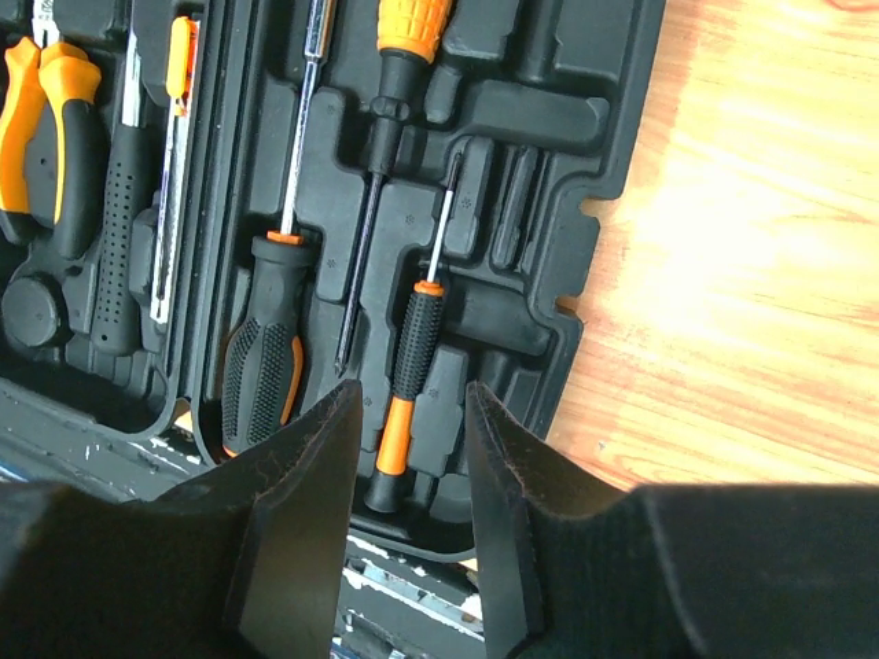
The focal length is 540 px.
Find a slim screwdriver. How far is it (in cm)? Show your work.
Position in the image: (419, 337)
Edge pixels: (380, 510), (460, 156)
Span in the image = √((460 − 380)² + (510 − 156)²) = 363 px
Real span ≈ 14.0 cm
Distance = focal length × real span ÷ span in the image = 540 × 14.0 ÷ 363 = 20.8 cm
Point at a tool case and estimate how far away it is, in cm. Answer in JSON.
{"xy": [539, 85], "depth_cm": 18.6}
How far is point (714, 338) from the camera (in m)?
0.20
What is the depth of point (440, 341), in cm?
20.3
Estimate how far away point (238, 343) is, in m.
0.21
